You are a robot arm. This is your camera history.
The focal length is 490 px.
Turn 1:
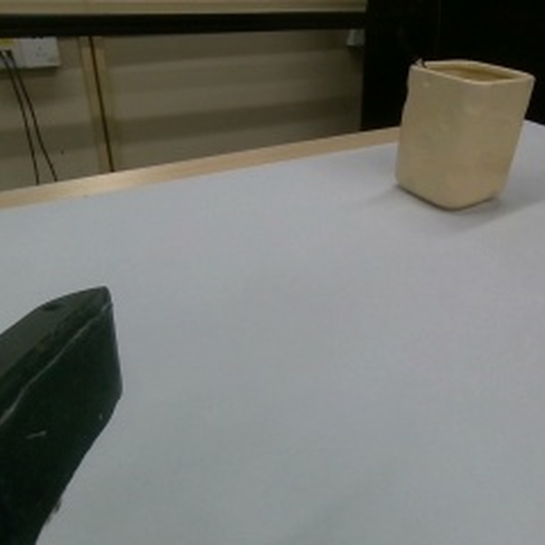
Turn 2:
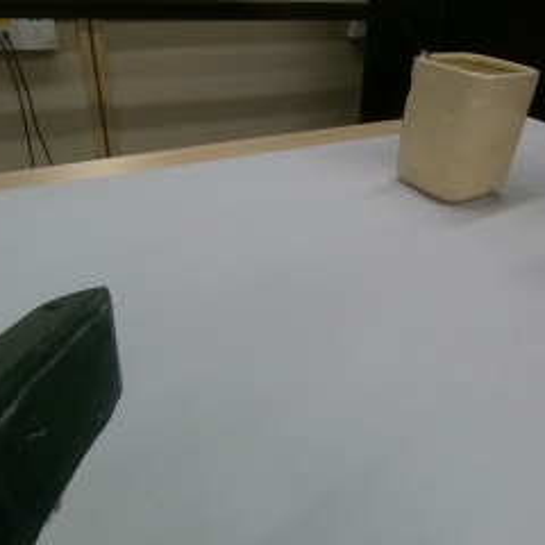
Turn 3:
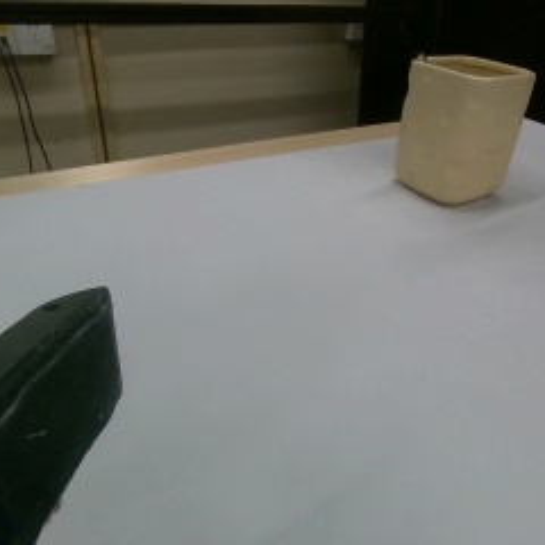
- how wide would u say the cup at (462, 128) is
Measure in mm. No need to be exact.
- 100 millimetres or so.
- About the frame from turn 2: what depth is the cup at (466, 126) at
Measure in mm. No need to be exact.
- The cup at (466, 126) sits about 386 millimetres away.
